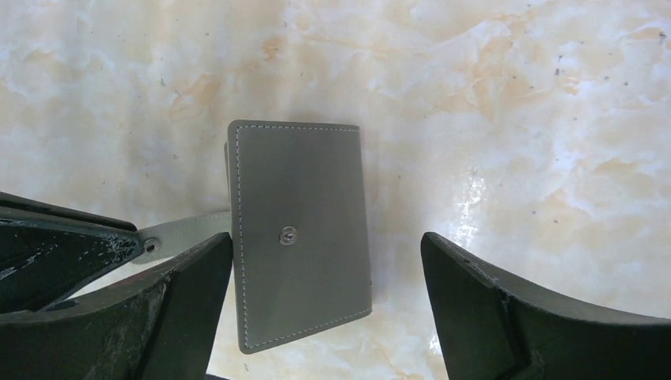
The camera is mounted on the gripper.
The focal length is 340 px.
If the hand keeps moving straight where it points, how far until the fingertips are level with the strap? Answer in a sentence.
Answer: Depth-wise, along the approach, the strap lies in front of the fingers by 1.9 cm.
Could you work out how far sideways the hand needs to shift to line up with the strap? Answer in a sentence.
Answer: The off-center distance of the strap from the gripper centerline is 8.5 cm left.
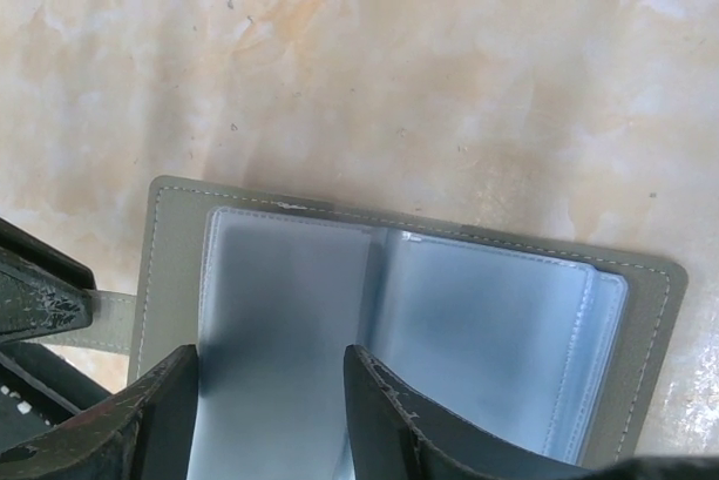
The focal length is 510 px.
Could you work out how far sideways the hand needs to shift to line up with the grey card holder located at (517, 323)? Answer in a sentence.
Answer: The off-center distance of the grey card holder from the gripper centerline is 6.9 cm right.
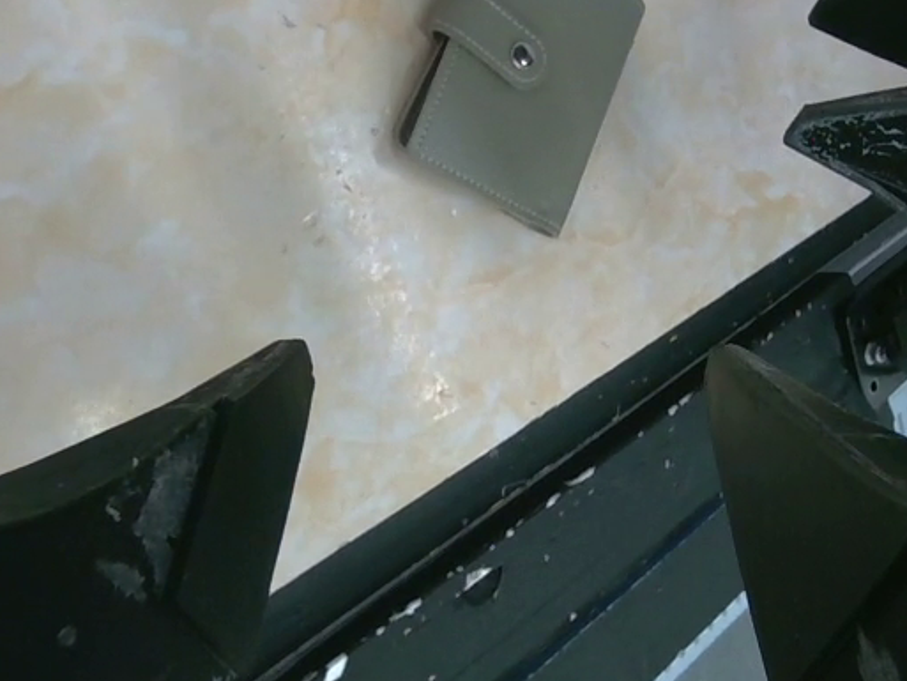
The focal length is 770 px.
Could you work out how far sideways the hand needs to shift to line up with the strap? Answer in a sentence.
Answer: The off-center distance of the strap from the gripper centerline is 1.1 cm left.
